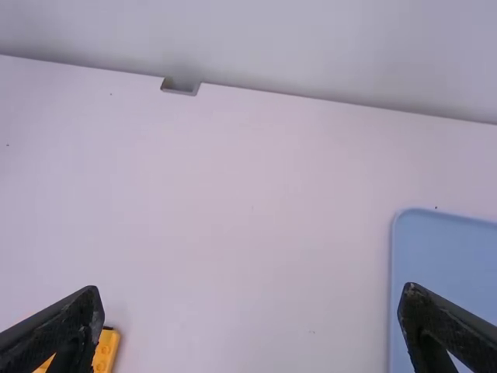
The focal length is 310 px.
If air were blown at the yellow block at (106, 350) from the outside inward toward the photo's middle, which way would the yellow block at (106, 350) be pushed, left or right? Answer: right
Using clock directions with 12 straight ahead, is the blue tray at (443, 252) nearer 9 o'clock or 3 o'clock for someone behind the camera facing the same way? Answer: 3 o'clock
